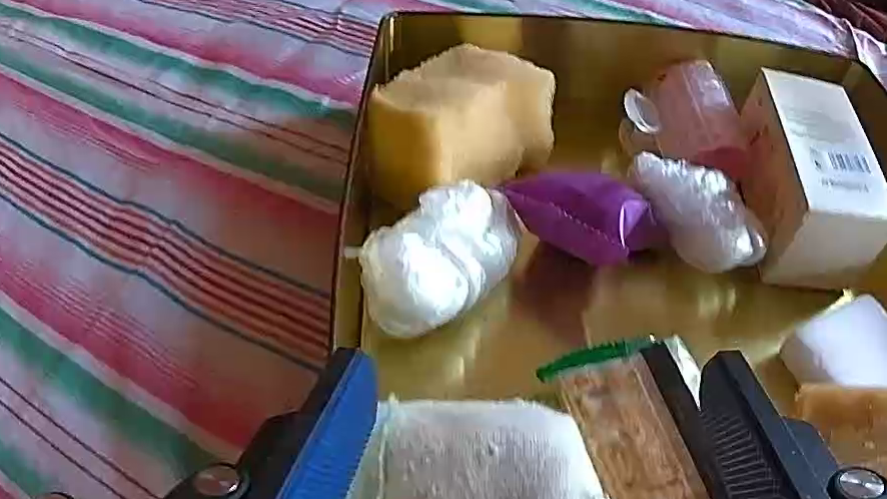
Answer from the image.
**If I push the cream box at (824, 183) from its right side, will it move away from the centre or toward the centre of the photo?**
toward the centre

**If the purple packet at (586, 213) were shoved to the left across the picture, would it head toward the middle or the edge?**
the middle

